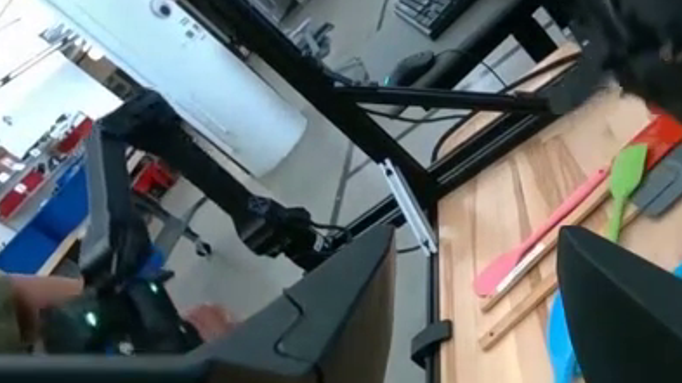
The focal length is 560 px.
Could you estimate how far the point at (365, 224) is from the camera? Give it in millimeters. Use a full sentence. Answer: From where the picture was taken, the point at (365, 224) is about 959 mm away.
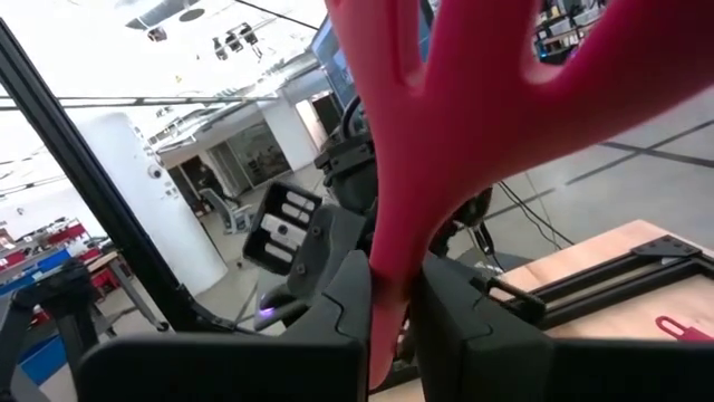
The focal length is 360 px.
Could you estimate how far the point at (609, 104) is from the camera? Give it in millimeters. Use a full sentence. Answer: From where the picture was taken, the point at (609, 104) is about 61 mm away.
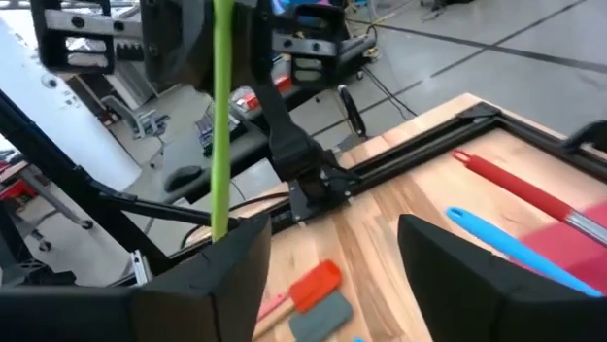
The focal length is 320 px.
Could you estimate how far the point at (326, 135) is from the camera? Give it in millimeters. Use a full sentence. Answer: From where the picture was taken, the point at (326, 135) is about 2847 mm away.
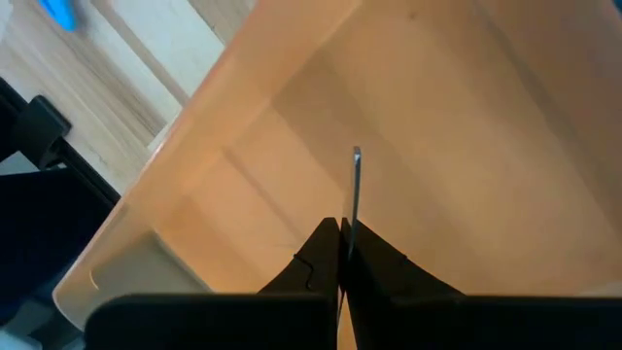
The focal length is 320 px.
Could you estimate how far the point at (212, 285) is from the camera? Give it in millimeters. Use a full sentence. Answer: From where the picture was taken, the point at (212, 285) is about 234 mm away.
